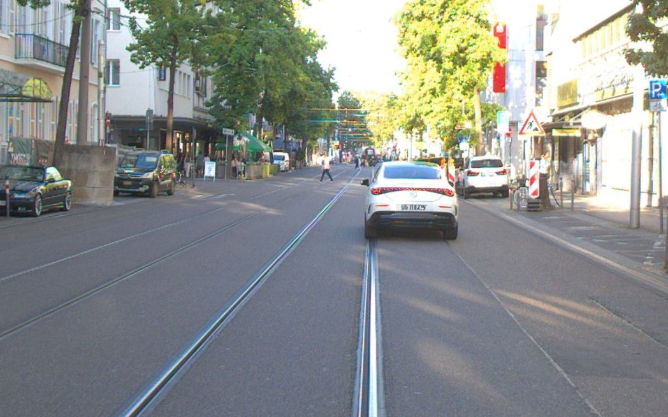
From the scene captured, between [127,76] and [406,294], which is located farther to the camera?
[127,76]

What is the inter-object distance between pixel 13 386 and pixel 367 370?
94.9 inches

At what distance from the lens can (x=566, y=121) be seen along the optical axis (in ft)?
142

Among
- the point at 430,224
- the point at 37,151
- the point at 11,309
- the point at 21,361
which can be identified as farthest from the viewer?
the point at 37,151

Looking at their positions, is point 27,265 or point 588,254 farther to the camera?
point 588,254

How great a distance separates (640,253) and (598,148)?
2518 centimetres

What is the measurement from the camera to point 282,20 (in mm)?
68885

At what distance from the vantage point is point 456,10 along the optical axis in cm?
4924

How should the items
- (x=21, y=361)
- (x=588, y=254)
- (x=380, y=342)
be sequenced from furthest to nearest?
(x=588, y=254) > (x=380, y=342) > (x=21, y=361)

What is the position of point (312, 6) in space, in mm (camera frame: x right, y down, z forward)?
(-1531, -13390, 70949)

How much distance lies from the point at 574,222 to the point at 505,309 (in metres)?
15.5

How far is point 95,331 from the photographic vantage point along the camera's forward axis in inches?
358

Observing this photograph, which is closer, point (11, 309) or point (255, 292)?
point (11, 309)

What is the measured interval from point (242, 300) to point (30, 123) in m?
33.6

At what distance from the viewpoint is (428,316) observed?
10109mm

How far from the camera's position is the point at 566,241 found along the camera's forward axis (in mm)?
20261

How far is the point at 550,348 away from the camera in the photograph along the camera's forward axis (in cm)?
845

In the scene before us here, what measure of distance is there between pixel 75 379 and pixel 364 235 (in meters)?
13.6

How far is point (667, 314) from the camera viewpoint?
1057 centimetres

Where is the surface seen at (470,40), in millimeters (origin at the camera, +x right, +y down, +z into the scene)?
(6523, -7615, 48423)

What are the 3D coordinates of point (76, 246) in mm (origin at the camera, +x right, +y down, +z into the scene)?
(-4288, 603, 17562)

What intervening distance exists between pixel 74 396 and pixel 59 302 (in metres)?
4.48

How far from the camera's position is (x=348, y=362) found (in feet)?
25.6
